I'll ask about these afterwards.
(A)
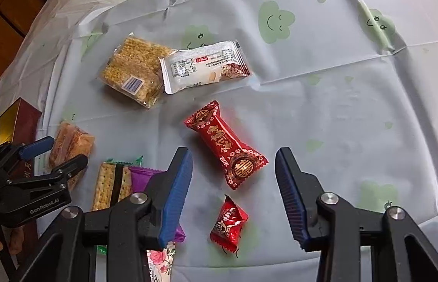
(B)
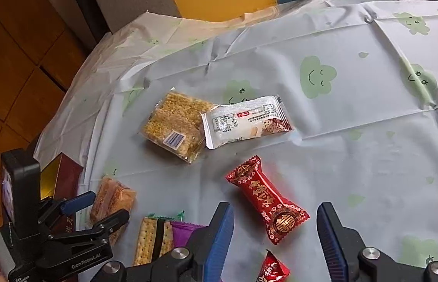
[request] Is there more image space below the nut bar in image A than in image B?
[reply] yes
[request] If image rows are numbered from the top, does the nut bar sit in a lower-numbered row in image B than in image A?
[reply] no
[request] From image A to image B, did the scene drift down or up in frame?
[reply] down
